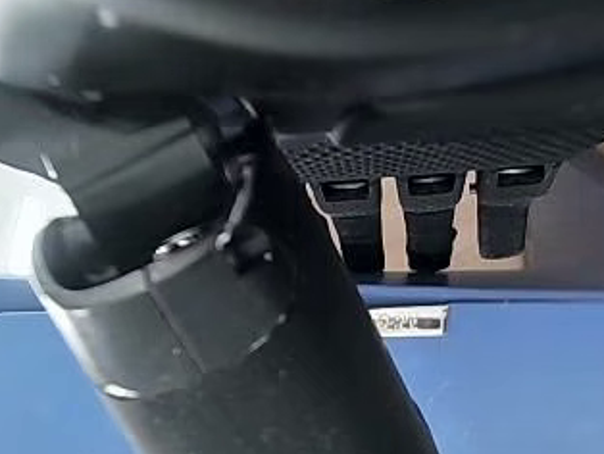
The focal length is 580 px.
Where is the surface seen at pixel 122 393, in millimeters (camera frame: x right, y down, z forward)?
(-19, 18, 62)

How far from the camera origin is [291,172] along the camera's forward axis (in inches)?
2.67

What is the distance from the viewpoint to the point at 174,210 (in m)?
0.063

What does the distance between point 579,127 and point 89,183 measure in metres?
0.055

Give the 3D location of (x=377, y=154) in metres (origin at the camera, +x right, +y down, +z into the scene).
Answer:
(0.012, -0.011, 0.092)

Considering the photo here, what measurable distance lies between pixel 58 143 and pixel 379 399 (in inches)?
1.81

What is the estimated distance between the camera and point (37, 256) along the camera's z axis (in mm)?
65

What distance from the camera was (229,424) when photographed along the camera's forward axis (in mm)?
64

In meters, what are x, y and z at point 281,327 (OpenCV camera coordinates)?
(-0.002, 0.011, 0.063)

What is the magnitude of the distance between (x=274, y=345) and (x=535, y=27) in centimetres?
4.0

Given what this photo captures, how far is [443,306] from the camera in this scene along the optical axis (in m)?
0.170

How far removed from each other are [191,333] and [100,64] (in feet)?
0.087

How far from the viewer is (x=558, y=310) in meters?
0.178

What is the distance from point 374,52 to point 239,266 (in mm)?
24

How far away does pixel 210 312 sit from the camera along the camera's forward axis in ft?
0.199

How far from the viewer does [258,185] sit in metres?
0.063

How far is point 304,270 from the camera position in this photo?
0.066 metres

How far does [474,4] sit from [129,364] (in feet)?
0.155
